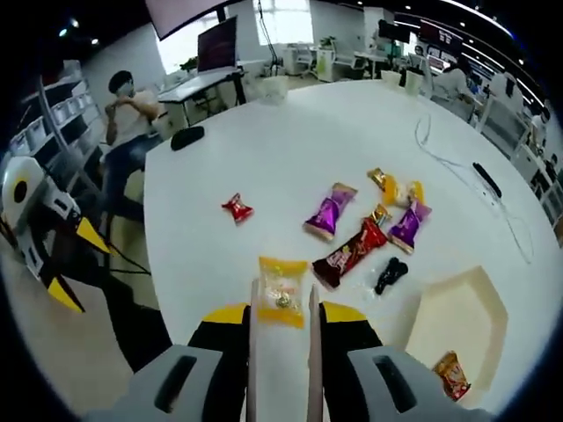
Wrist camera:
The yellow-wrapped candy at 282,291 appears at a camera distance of 171 mm.
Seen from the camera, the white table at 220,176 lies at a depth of 310 mm.
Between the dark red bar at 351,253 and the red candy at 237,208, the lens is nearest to the dark red bar.
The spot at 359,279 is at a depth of 187 mm.
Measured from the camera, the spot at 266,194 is 271 mm away.
